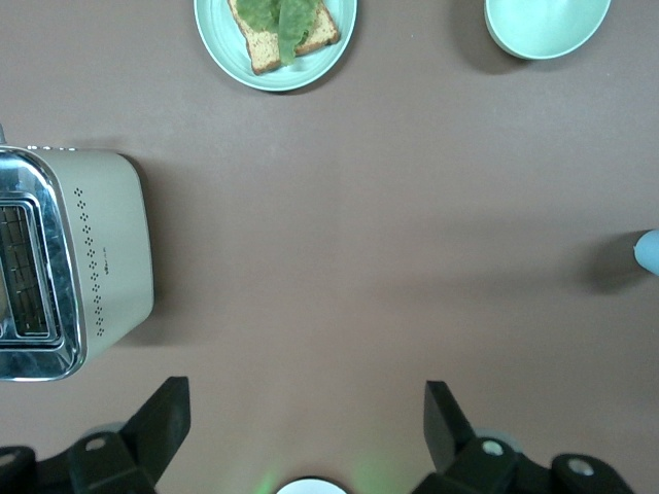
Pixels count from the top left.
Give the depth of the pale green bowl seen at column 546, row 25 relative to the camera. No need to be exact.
48 cm
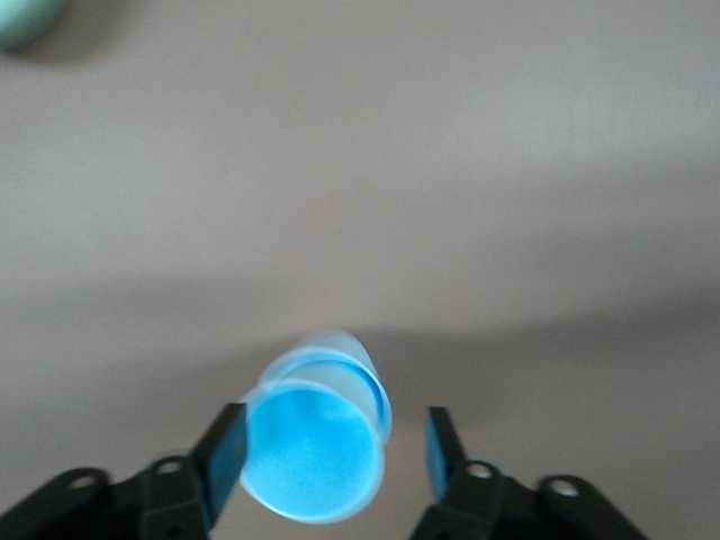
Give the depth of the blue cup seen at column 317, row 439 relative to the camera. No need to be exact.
21 cm
